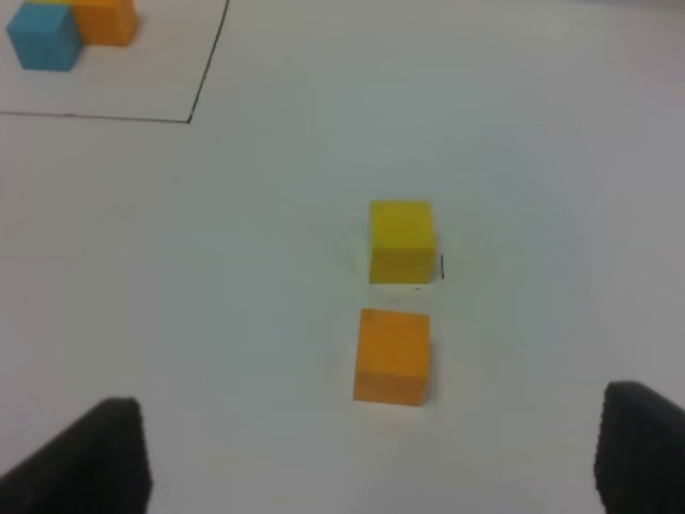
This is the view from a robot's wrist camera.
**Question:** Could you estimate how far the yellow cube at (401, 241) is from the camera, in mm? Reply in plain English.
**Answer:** In camera coordinates, the yellow cube at (401, 241) has a depth of 403mm.

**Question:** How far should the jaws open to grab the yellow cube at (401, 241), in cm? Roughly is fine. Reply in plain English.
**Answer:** Measured across, the yellow cube at (401, 241) comes to 4cm.

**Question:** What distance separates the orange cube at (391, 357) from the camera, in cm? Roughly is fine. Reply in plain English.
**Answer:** The camera is separated from the orange cube at (391, 357) by 36cm.

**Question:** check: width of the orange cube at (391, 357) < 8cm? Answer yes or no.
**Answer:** yes

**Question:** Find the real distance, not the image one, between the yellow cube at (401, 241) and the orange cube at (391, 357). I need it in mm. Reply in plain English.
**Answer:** The direct distance between the yellow cube at (401, 241) and the orange cube at (391, 357) works out to 82mm.

